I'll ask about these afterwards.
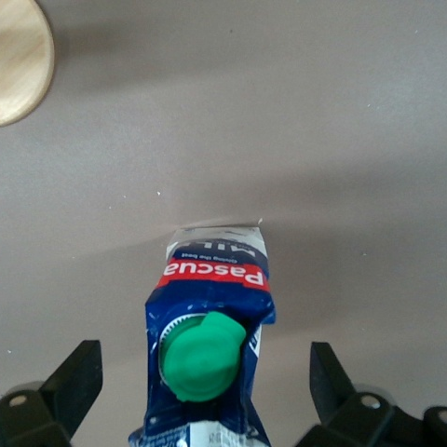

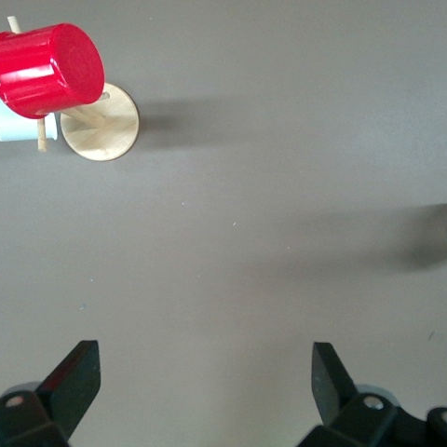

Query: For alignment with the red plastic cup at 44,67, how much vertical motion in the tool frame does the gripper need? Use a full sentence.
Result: In the wrist view, the vertical jog that puts the tool tip in line with the red plastic cup at 44,67 is 18.1 centimetres up.
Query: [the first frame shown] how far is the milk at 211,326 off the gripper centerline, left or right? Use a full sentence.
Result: I need to move sideways to line up with the milk at 211,326, and the move is 0.4 centimetres right.
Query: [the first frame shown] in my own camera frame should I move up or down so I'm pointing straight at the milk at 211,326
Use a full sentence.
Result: Per the wrist feed, pointing the jaws at the milk at 211,326 needs a move up.
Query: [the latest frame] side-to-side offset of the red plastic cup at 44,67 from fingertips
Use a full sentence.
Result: The side-to-side move that centers the gripper on the red plastic cup at 44,67 is 14.0 centimetres left.
